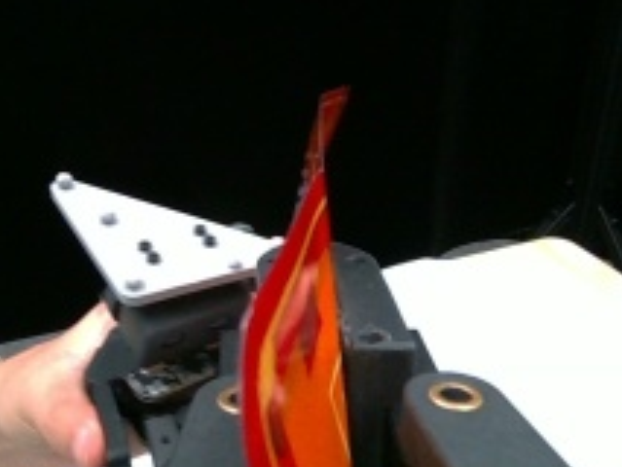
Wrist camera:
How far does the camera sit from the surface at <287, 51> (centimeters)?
126.9 cm
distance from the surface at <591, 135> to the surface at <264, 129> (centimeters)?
75.2 cm
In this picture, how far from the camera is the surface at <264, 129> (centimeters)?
132.0 cm
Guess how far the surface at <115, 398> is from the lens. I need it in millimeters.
221 mm
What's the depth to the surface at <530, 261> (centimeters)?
68.0 cm
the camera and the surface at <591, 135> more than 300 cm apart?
no
